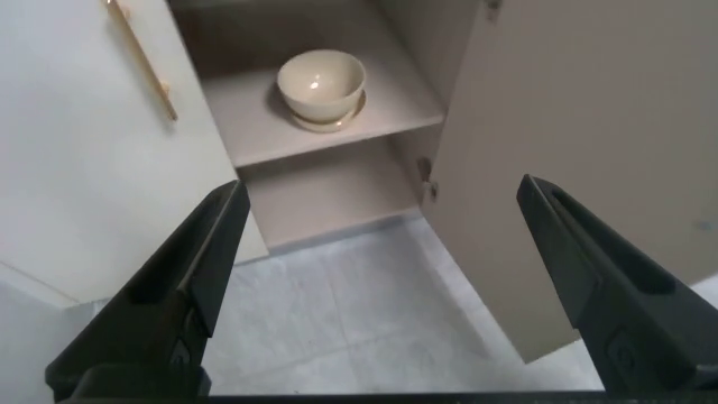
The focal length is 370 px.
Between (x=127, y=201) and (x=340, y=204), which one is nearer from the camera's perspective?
(x=127, y=201)

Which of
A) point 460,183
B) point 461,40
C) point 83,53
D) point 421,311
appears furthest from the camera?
point 421,311

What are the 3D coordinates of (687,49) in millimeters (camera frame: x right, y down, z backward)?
(278, -133, -307)

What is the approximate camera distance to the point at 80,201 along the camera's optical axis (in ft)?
1.739

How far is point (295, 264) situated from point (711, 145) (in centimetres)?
79.0

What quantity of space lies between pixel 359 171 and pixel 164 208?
0.477 meters

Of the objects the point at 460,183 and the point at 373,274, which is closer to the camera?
the point at 460,183

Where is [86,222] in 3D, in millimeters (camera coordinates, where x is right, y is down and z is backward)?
(-427, 25, -571)

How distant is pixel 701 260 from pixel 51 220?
2.677 ft

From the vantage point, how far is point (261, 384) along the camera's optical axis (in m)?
0.770

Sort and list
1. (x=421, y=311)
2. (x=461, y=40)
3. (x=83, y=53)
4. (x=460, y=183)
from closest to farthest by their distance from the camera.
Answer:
(x=83, y=53), (x=461, y=40), (x=460, y=183), (x=421, y=311)

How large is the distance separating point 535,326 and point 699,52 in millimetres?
480

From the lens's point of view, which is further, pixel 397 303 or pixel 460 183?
pixel 397 303

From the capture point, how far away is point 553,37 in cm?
41.2

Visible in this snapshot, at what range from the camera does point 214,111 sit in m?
0.642

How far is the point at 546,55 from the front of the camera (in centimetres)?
42.9

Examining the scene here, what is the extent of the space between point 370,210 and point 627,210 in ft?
1.800

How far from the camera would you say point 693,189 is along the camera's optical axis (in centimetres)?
33.9

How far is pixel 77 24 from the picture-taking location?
13.82 inches

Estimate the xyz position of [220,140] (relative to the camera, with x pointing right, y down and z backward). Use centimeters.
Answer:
(-19.9, -9.6, -52.8)

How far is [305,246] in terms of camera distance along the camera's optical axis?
946 millimetres

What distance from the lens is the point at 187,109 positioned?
46.9cm

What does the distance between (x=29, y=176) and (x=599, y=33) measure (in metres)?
0.689
